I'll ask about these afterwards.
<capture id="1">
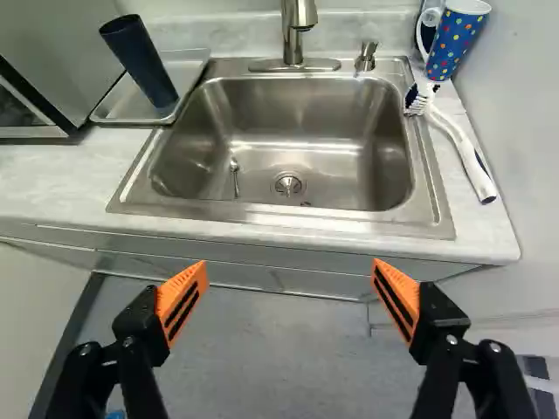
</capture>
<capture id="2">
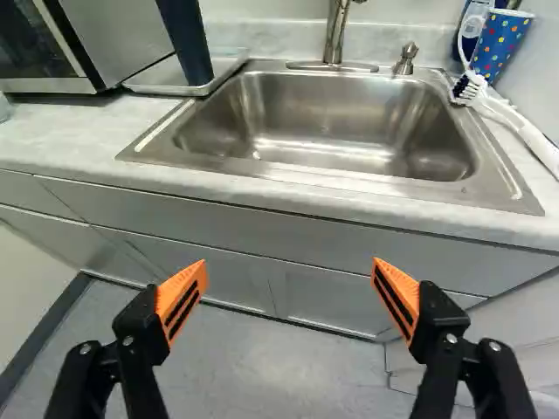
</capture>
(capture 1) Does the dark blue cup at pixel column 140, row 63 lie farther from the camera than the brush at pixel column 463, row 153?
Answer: yes
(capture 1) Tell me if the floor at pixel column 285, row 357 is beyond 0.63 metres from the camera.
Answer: yes
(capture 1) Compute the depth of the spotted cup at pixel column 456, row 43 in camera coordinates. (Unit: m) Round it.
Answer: Roughly 0.43 metres from the viewpoint.
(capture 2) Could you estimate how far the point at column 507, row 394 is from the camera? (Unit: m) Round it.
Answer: Roughly 0.08 metres.
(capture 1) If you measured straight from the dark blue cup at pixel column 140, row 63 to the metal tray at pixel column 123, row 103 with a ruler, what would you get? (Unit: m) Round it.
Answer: They're about 0.18 metres apart.
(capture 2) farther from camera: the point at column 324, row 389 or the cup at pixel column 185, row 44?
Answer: The farther one is the point at column 324, row 389.
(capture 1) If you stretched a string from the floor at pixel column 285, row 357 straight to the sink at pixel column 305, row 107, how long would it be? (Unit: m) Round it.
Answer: It's about 1.07 metres.
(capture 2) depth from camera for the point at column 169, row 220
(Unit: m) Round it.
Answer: The point at column 169, row 220 sits about 0.40 metres away.
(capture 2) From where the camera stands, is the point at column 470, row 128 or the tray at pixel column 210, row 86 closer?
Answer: The point at column 470, row 128 is nearer the lens.
